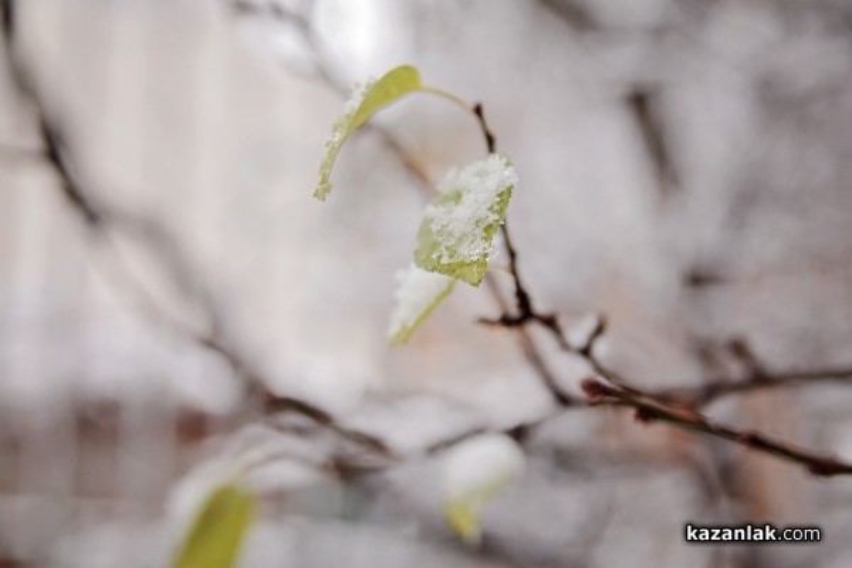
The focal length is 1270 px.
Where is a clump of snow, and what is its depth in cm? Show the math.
Pixel: (466, 219)
Endpoints: (440, 271), (499, 154)
Size in pixels = √((499 - 440)² + (271 - 154)²) = 131 px
True size ≈ 2.9 cm
Depth = focal length · true size / size in pixels = 1270 · 2.9 / 131 = 28.1 cm
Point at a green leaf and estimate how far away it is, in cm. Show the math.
Pixel: (362, 114)
Endpoints: (314, 196), (405, 66)
Size in pixels = √((405 - 314)² + (196 - 66)²) = 159 px
True size ≈ 3.7 cm
Depth = focal length · true size / size in pixels = 1270 · 3.7 / 159 = 29.6 cm
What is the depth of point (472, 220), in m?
0.28
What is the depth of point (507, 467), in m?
0.43
